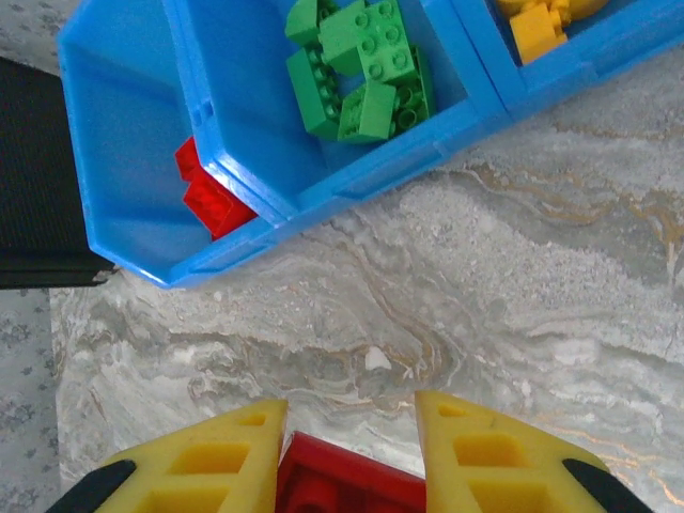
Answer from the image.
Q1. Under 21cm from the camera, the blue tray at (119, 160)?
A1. no

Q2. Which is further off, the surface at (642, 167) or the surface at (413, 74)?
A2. the surface at (413, 74)

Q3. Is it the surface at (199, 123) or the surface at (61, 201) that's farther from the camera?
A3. the surface at (61, 201)

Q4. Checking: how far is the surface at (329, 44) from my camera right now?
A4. 29.9cm

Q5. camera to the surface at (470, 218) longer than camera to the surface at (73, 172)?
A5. no

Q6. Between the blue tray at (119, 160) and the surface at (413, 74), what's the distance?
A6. 26.3cm

